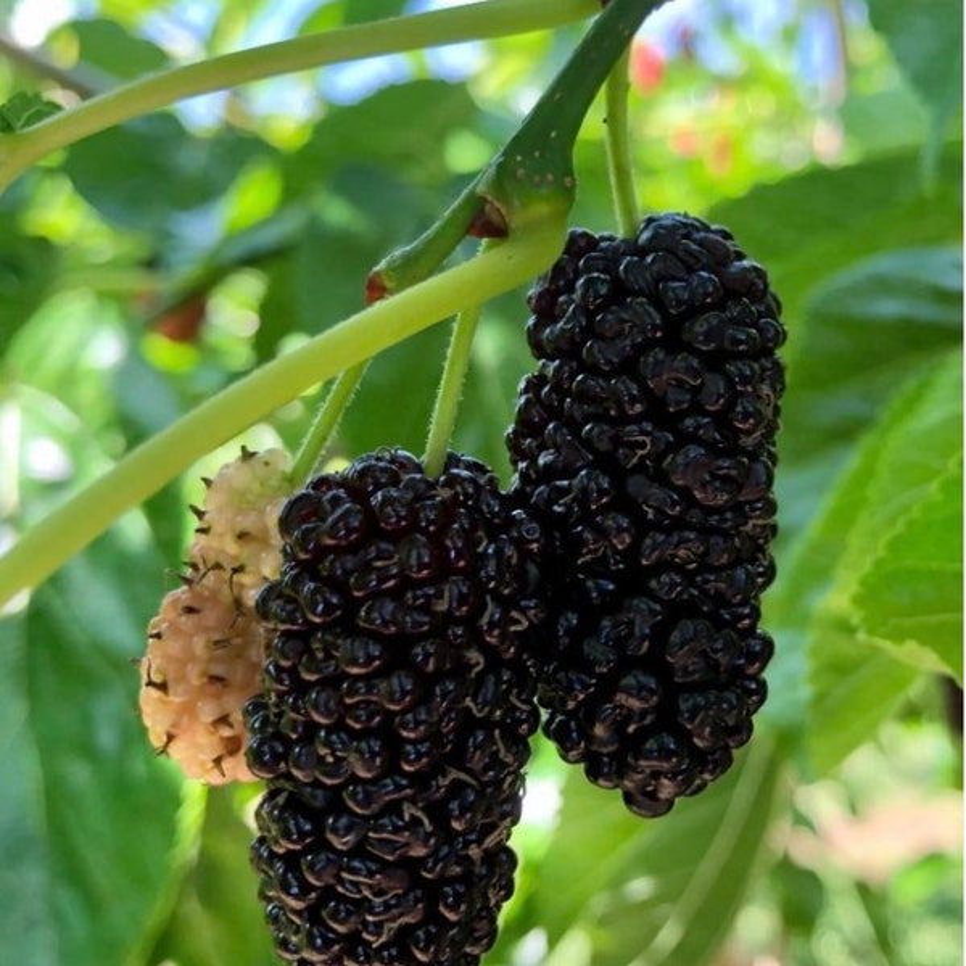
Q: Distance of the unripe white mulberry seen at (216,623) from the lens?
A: roughly 5.0 inches
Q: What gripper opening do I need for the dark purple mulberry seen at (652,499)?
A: roughly 0.5 inches
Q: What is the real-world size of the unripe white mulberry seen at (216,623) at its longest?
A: roughly 0.7 inches
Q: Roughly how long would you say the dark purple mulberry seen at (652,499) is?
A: roughly 1.2 inches
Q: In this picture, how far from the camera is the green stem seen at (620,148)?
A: roughly 5.1 inches
